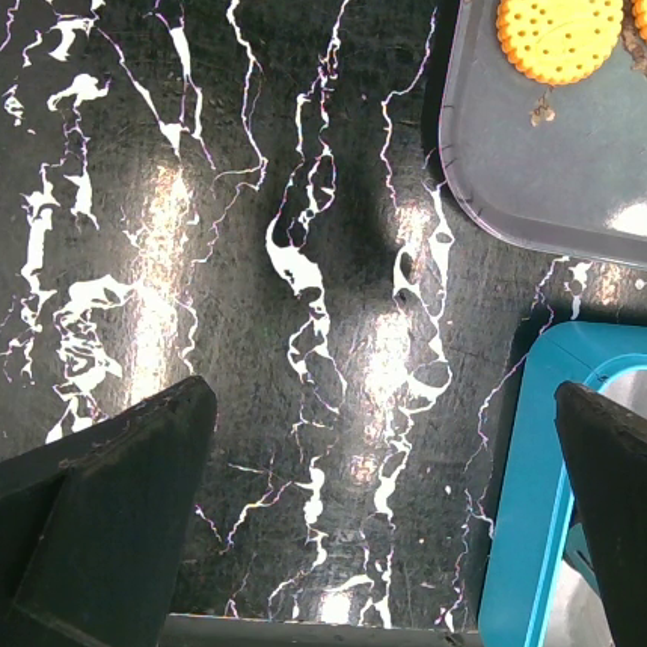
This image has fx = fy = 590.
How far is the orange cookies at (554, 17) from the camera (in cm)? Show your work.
Real size ≈ 4.8 cm
Edges: (496, 17), (622, 17)
Size in the image = 622 - 496 = 126 px
Distance = focal length · real size / size in the image = 590 · 4.8 / 126 = 22.5 cm
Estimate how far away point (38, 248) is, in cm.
22.8
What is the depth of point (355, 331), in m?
0.26
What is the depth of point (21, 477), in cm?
8.1
